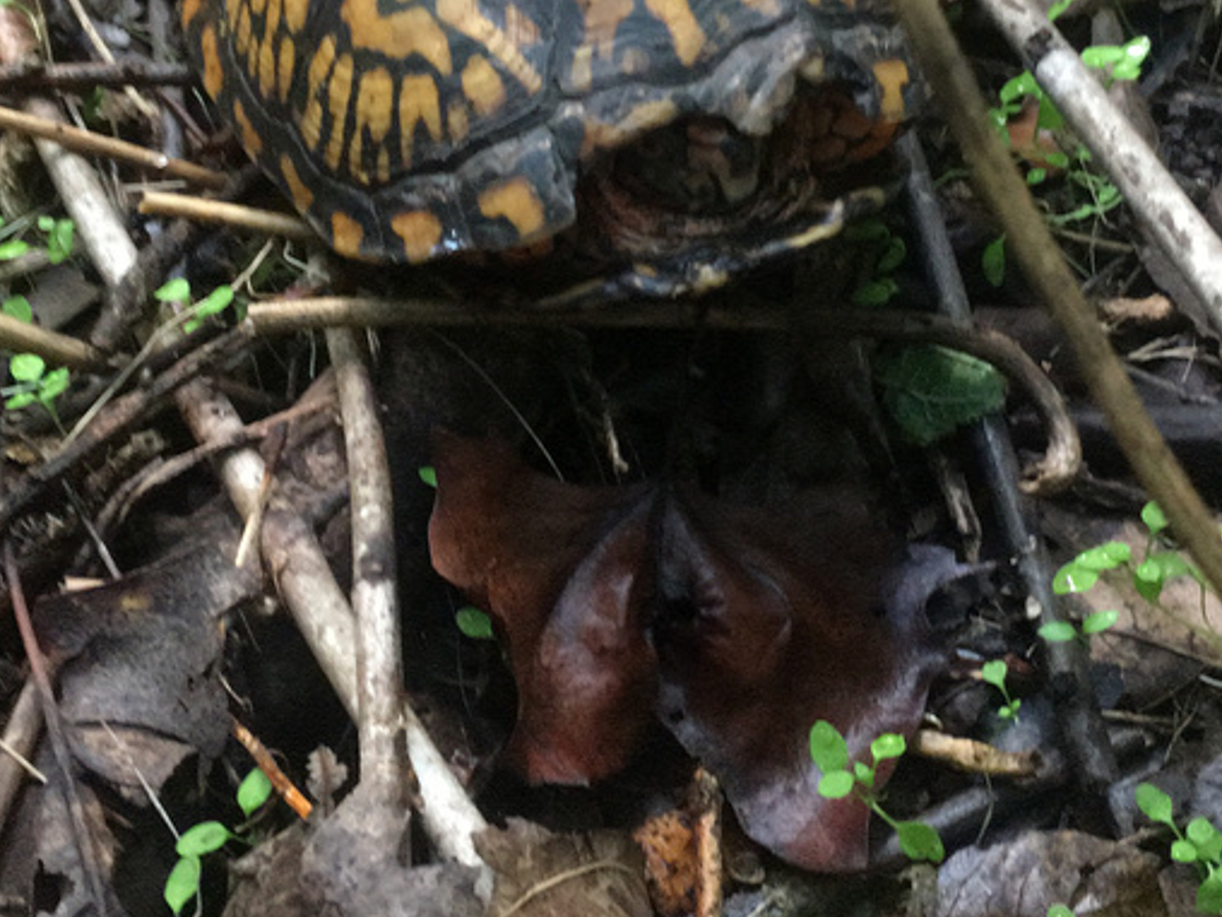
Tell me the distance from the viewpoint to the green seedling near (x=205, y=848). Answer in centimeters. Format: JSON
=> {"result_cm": 27.5}
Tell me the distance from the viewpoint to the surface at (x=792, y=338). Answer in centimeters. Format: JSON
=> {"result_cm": 33.7}
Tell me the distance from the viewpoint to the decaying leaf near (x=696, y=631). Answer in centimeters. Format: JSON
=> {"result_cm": 30.2}
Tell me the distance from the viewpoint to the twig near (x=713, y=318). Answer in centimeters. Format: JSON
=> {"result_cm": 32.6}
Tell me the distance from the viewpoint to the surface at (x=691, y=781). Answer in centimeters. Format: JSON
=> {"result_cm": 29.9}
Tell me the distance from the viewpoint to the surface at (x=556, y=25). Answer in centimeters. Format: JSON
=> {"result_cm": 30.3}
